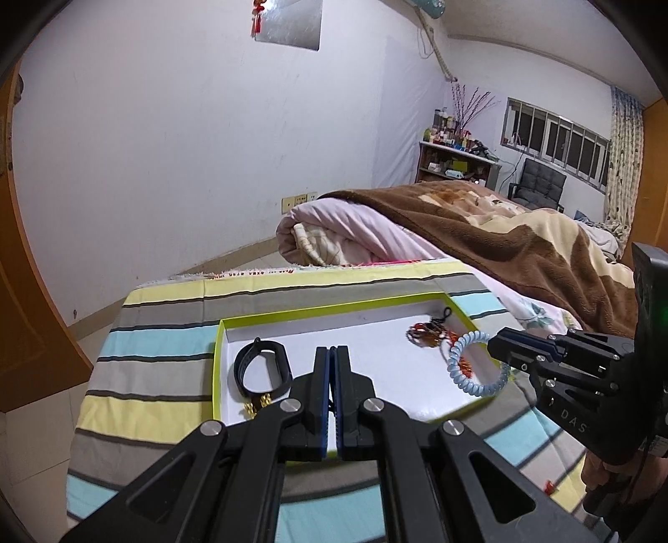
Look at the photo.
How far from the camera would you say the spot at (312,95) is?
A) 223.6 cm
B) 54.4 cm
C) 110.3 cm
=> C)
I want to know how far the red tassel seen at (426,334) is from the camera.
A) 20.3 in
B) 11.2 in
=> B)
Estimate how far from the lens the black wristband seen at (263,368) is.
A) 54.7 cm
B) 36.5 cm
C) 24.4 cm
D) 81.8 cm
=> C)
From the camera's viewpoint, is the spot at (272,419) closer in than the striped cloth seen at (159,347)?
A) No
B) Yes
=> B)
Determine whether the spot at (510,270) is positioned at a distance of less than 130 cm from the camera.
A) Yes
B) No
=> A)
